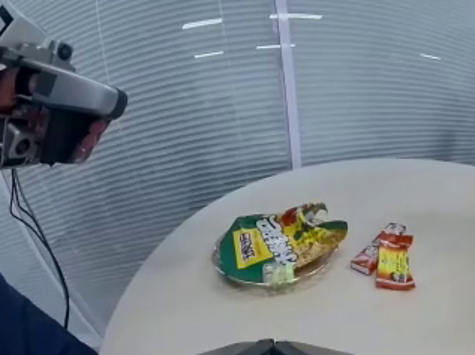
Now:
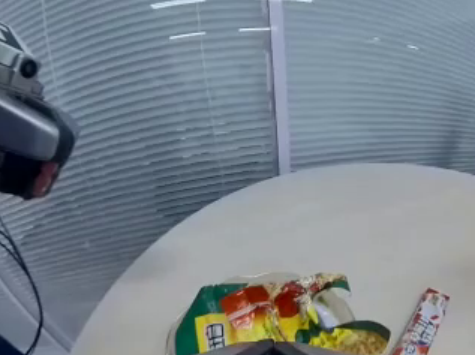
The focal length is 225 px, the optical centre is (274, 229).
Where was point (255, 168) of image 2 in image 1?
[272, 171]
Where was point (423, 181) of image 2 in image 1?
[410, 169]
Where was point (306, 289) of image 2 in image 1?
[300, 208]
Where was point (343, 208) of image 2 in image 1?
[339, 187]
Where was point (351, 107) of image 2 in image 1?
[350, 114]
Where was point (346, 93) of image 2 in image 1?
[345, 103]
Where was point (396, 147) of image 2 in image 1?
[393, 146]
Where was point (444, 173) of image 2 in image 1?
[432, 163]
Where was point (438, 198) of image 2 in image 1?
[419, 179]
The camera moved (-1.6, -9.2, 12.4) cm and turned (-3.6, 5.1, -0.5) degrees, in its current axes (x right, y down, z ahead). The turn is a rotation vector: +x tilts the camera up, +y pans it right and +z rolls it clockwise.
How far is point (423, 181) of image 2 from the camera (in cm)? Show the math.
Same point in image 1: (410, 169)
Lens distortion: too large to triangulate
Estimated depth ≈ 47.7 cm
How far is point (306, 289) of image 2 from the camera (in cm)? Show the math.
Same point in image 1: (300, 208)
Lens distortion: small
Corrected for the turn = (300, 208) rotated by (3.6, -5.1, 0.5) degrees = (280, 194)
Disparity in y = 194 - 289 = -95 px
Pixels from centre = 194 - 229 = -35 px
Depth = (focal length * move down - pixels from centre * move ahead) / disparity = (225 * (-9.2) - (-35) * 12.4) / (-95) = (-2070 - (-434)) / (-95) = -1636 / (-95) = 17.2 cm
